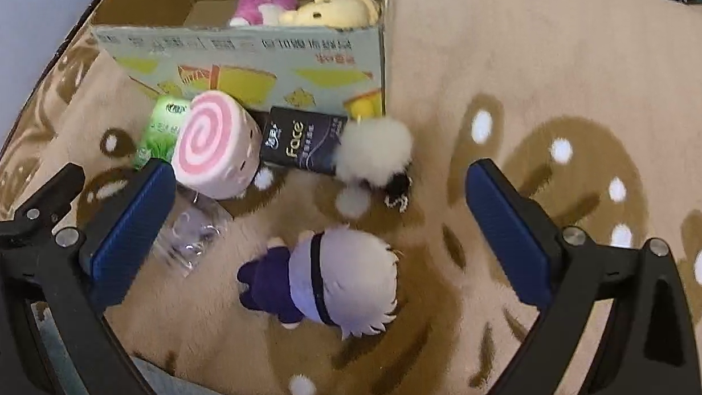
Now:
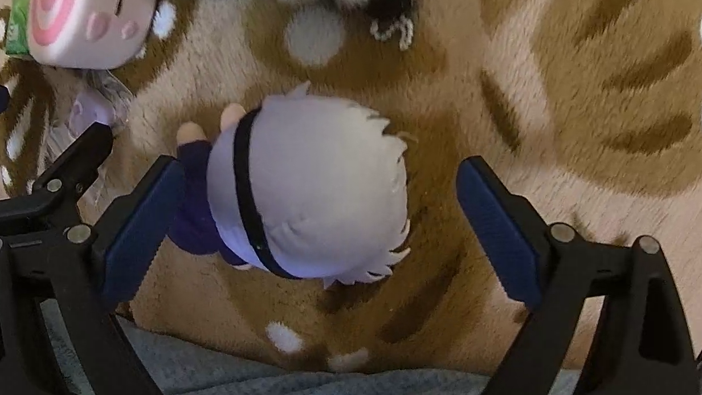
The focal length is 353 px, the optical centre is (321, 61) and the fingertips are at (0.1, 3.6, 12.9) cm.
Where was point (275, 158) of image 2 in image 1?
[332, 250]
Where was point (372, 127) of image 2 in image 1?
[381, 245]
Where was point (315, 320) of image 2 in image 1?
[328, 372]
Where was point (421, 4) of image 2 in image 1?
[413, 188]
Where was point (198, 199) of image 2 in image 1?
[280, 276]
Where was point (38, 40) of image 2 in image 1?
[185, 169]
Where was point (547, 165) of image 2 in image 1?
[485, 278]
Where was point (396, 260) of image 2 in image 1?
[388, 320]
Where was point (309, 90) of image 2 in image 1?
[349, 228]
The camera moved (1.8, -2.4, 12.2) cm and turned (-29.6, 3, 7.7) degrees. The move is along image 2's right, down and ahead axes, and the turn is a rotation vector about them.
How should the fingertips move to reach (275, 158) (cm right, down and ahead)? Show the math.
Same point in image 1: (332, 250)
Lens distortion: too large to triangulate
Depth by eye ≈ 10.3 cm
Right of the camera = (x − centre x) × depth / focal length = (275 − 321) × 10.3 / 353 = -1.3 cm
Down from the camera = (y − centre y) × depth / focal length = (158 − 61) × 10.3 / 353 = 2.8 cm
Offset = (right, down, depth) − fingertips = (-1.3, 2.8, 10.3) − (0.1, 3.6, 12.9) = (-1.4, -0.8, -2.6) cm
If I closed now, would that point be between the fingertips? maybe
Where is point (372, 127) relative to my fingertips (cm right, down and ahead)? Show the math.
Same point in image 1: (381, 245)
Lens distortion: too large to triangulate
Depth by eye ≈ 11.4 cm
Right of the camera = (x − centre x) × depth / focal length = (372 − 321) × 11.4 / 353 = 1.6 cm
Down from the camera = (y − centre y) × depth / focal length = (127 − 61) × 11.4 / 353 = 2.1 cm
Offset = (right, down, depth) − fingertips = (1.6, 2.1, 11.4) − (0.1, 3.6, 12.9) = (1.5, -1.5, -1.5) cm
If I closed now, would that point be between the fingertips? no
